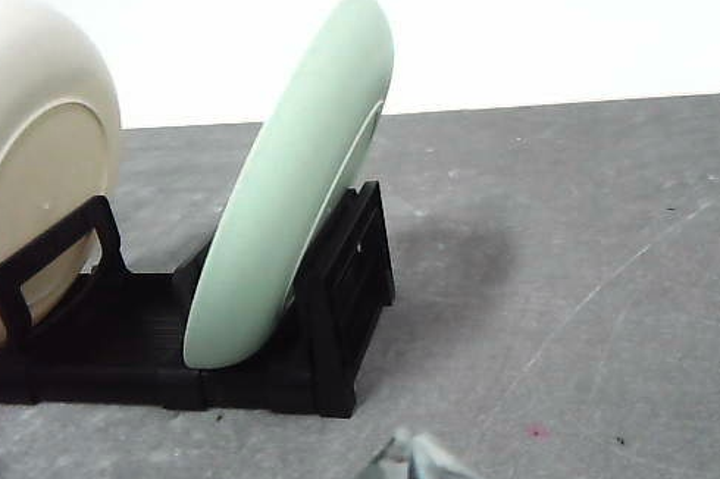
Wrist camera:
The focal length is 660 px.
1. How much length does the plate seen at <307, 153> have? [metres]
~0.177 m.
